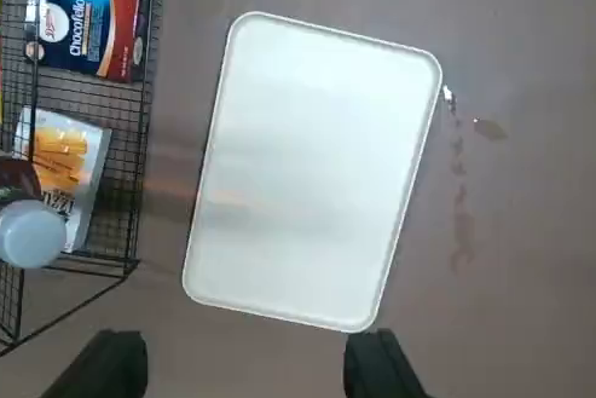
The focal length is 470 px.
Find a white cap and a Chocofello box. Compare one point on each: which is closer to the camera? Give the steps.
White cap: pixel (27, 235), depth ≈ 27.9 cm
Chocofello box: pixel (92, 23), depth ≈ 50.8 cm
Comparison: 27.9 < 50.8
Closer: white cap
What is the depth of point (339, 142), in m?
0.597
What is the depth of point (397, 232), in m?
0.623
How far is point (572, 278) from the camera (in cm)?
63.9
